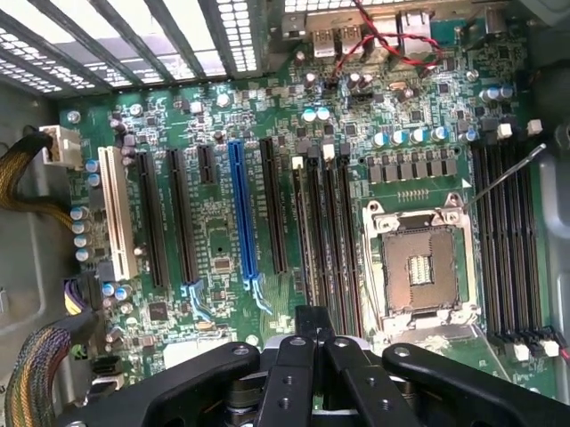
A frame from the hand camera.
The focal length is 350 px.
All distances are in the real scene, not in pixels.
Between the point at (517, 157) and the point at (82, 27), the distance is 26.7cm.
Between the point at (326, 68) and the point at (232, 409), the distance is 21.2cm.
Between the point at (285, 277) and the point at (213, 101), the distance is 12.9cm.
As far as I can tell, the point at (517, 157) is 23.8cm from the camera.
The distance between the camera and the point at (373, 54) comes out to 22.1cm.
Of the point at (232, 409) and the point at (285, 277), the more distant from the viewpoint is the point at (285, 277).
